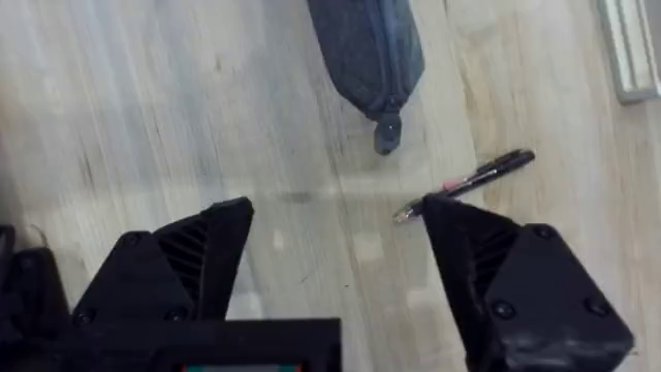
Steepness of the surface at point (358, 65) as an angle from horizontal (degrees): 76 degrees
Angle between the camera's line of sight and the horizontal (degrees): 83 degrees
